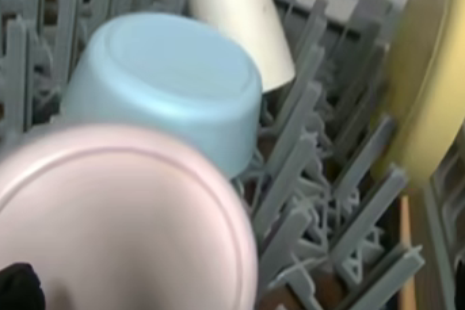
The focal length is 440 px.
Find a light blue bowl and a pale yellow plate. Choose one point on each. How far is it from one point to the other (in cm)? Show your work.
Light blue bowl: at (166, 76), depth ≈ 22.2 cm
Pale yellow plate: at (446, 31), depth ≈ 23.4 cm
Gap in the image plane ≈ 15.0 cm
Depth gap = 23.4 - 22.2 = 1.2 cm
Distance = sqrt(gap in the image plane^2 + depth gap^2) = sqrt(15.0^2 + 1.2^2) = 15.0 cm
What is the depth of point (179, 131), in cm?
21.7
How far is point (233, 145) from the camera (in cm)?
24.0
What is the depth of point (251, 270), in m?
0.154
